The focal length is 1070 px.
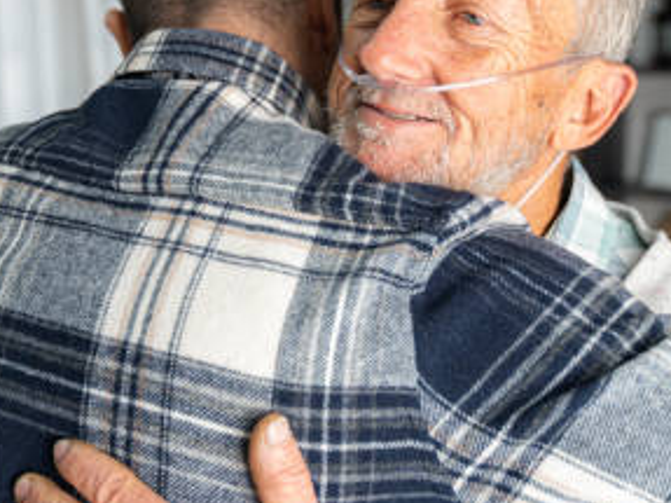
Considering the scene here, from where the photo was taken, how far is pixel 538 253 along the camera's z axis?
771 millimetres

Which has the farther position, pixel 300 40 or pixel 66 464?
pixel 300 40

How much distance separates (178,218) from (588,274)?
0.30 m

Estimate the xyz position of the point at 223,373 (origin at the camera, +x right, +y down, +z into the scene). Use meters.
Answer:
(-0.08, 0.08, 0.74)

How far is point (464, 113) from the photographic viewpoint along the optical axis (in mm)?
1125

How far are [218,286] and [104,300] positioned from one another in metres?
0.10

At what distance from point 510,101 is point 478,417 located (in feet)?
1.58

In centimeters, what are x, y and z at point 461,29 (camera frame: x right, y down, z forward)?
(13, -23, 111)

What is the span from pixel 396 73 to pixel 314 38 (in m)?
0.20

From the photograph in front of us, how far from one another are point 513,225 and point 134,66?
36 centimetres

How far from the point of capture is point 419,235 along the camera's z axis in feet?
2.42

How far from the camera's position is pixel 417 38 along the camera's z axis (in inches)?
43.6

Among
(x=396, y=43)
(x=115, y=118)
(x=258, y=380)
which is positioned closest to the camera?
(x=258, y=380)

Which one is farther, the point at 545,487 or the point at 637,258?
the point at 637,258

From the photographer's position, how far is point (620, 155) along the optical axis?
4.89 meters

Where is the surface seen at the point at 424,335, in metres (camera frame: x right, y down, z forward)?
(0.06, 0.06, 0.75)

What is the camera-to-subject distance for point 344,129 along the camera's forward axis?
3.67 ft

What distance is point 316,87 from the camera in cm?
131

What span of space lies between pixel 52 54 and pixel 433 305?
14.9ft

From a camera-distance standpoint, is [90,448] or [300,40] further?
[300,40]

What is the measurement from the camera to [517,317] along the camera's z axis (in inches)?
29.6

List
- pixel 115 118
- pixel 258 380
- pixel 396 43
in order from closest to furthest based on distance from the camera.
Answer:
pixel 258 380 < pixel 115 118 < pixel 396 43

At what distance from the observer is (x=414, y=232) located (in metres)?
0.74
